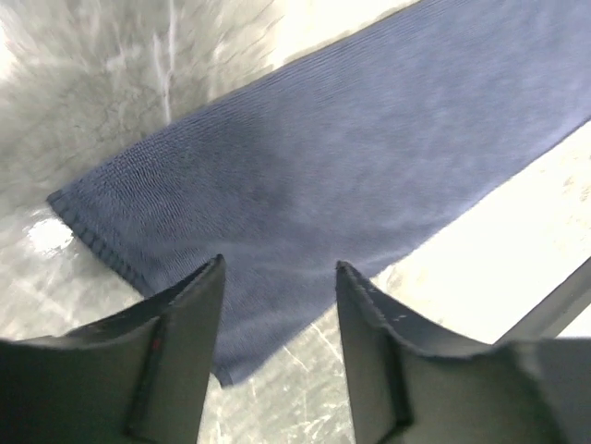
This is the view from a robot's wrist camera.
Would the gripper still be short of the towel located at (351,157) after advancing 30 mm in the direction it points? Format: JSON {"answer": true}
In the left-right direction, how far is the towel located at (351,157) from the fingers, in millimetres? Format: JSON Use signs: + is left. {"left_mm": -35}
